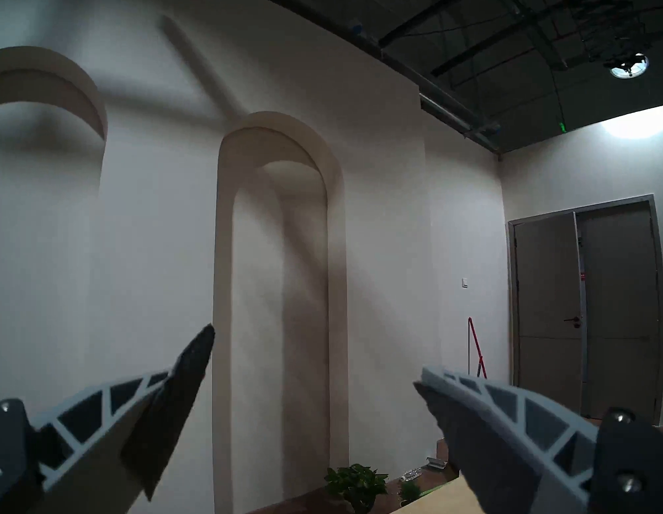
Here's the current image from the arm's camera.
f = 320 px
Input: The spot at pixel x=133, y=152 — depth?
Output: 1274 millimetres
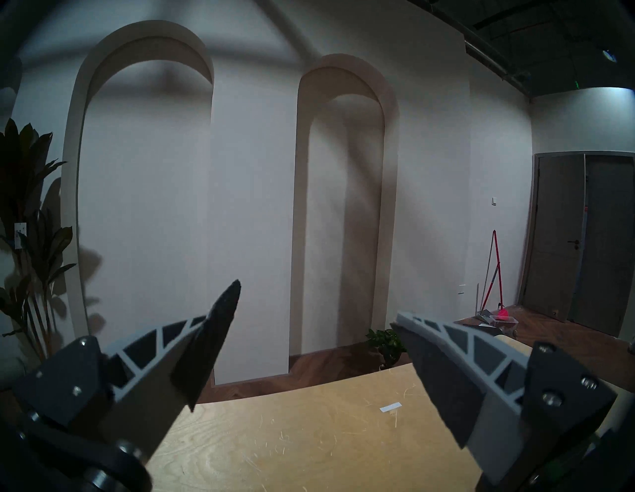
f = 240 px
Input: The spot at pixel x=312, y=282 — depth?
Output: 1813 millimetres
